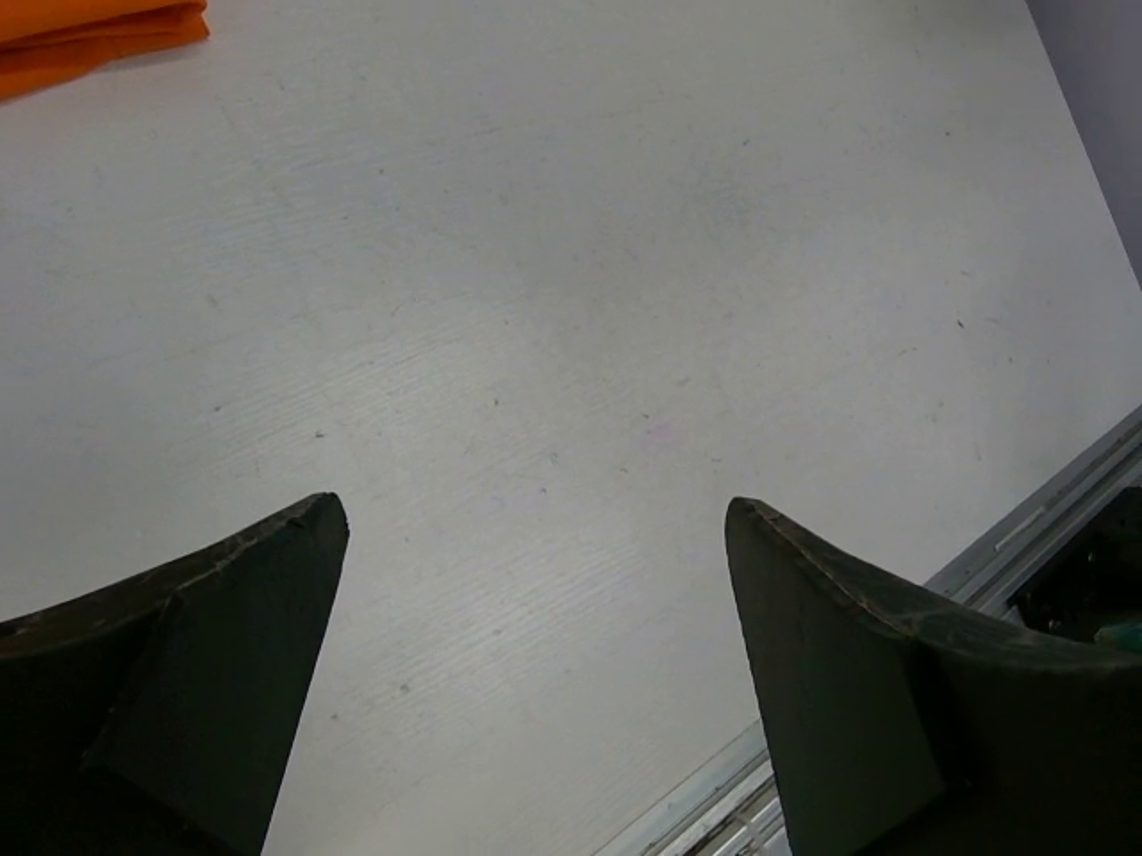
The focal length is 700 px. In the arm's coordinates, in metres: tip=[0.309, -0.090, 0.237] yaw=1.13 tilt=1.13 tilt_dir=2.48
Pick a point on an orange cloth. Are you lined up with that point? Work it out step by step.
Orange cloth: at (54, 40)
Going straight down, the gripper lands at: (362, 546)
Offset right in the image ≈ -0.148 m
Offset up in the image ≈ 0.213 m
Image right, in the arm's axes = (cos(yaw), sin(yaw)) = (cos(1.13), sin(1.13)) = (0.427, 0.904)
Image up, in the arm's axes = (-sin(yaw), cos(yaw)) = (-0.904, 0.427)
Move = offset right × image right + offset up × image up = -0.148 × (0.427, 0.904) + 0.213 × (-0.904, 0.427) = (-0.256, -0.043) m
Target = tip + move = (0.309, -0.090) + (-0.256, -0.043) = (0.053, -0.133) m
Length of the move = √((-0.256)² + (-0.043)²) = 0.260 m
Lined up (within 0.02 m)? 0.260 ≥ 0.02, so no
